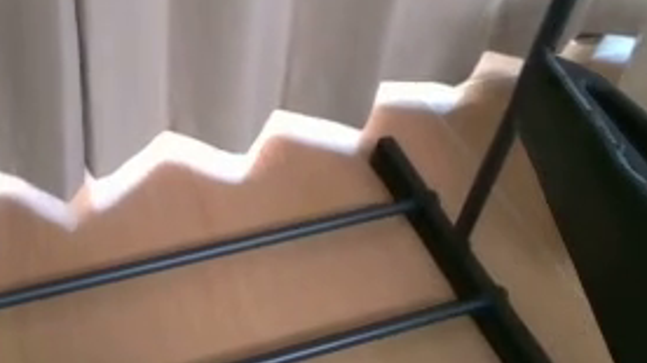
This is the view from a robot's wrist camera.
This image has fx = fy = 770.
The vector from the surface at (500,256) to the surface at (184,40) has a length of 51 centimeters.
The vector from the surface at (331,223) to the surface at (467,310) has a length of 20 centimeters.
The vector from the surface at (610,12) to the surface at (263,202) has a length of 67 centimeters.
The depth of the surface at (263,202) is 110 centimeters.
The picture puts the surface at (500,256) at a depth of 110 centimeters.
